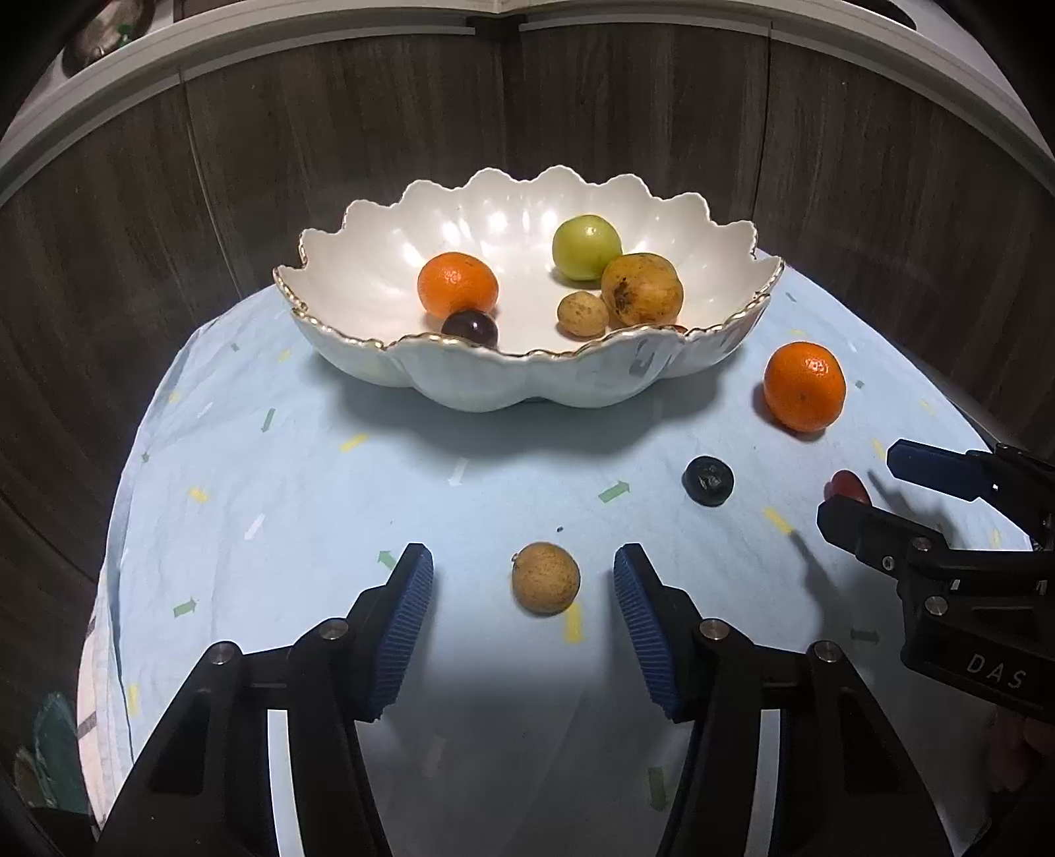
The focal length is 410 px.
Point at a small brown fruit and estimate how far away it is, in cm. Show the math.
Location: (546, 579)
Edges: (510, 576), (580, 582)
Size in the image = √((580 - 510)² + (582 - 576)²) = 70 px
True size ≈ 2.2 cm
Distance from the camera = focal length × true size / size in the image = 410 × 2.2 / 70 = 12.9 cm
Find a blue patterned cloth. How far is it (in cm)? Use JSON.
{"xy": [316, 500], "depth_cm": 15.7}
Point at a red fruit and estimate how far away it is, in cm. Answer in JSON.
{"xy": [846, 486], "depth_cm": 13.4}
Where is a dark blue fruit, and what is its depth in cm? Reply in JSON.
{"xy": [707, 480], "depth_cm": 14.7}
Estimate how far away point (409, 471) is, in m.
0.168
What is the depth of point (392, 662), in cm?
7.7
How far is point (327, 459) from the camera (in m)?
0.172
